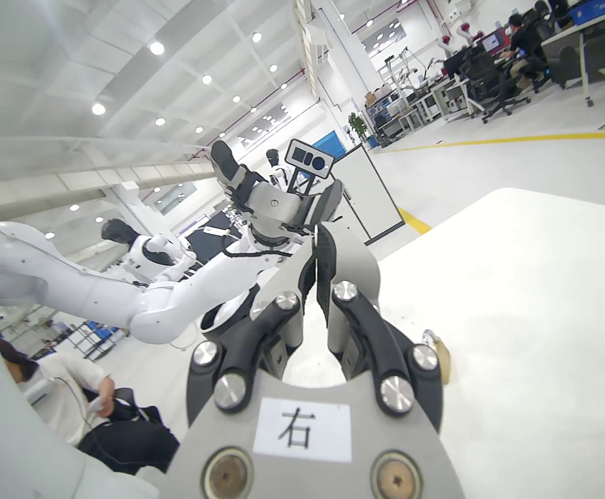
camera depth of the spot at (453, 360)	0.28 m.
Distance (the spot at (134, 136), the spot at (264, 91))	3.55 m.
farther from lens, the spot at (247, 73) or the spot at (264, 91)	The spot at (264, 91).
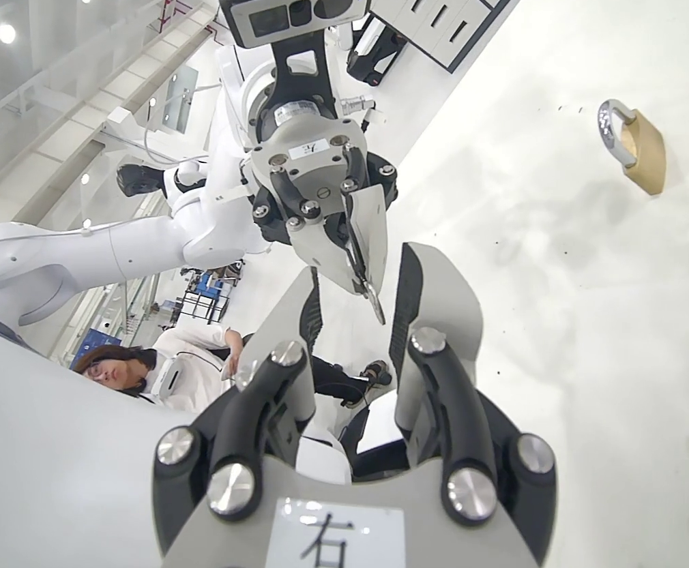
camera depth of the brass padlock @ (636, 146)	0.18 m.
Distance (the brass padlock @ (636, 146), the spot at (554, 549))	0.25 m.
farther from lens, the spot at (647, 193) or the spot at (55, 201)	The spot at (55, 201).
